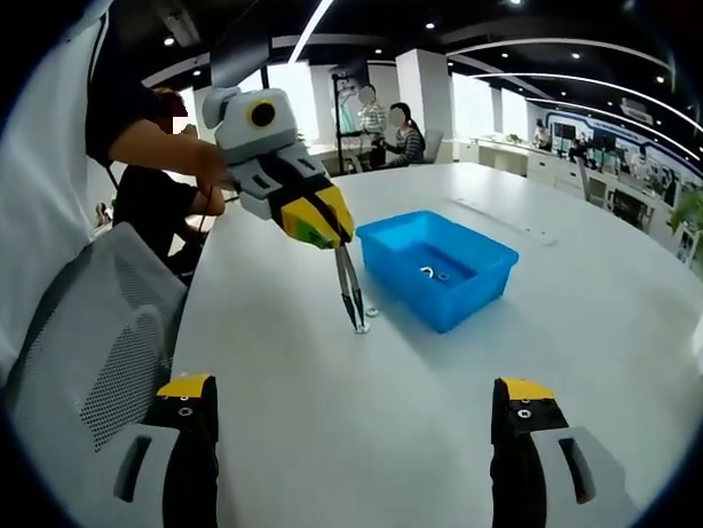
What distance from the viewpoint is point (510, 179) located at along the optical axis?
2.499 feet

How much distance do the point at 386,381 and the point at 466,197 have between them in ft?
1.739

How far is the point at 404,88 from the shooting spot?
11.786 ft

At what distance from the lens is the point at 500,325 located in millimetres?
202

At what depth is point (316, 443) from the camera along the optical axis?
0.132 meters

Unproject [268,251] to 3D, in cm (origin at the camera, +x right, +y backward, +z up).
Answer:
(-14.2, -39.8, 2.2)

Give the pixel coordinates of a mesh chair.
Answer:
(110, 359)

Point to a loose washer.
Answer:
(370, 312)

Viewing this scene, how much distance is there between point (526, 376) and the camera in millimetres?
147

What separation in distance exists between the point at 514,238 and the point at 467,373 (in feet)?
0.975

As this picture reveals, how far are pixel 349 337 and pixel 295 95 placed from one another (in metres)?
4.496

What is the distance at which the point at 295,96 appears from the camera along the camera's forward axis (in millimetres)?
3411

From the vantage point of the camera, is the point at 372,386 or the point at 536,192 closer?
the point at 372,386

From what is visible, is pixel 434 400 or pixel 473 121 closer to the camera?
pixel 434 400

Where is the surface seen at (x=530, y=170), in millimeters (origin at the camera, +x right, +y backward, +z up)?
(1903, -1918, 1029)

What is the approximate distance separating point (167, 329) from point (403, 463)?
325 millimetres

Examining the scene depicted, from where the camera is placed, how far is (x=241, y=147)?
18.1 centimetres

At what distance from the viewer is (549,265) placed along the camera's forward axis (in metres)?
0.272

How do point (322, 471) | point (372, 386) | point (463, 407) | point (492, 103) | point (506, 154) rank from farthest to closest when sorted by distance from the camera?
1. point (492, 103)
2. point (506, 154)
3. point (372, 386)
4. point (463, 407)
5. point (322, 471)
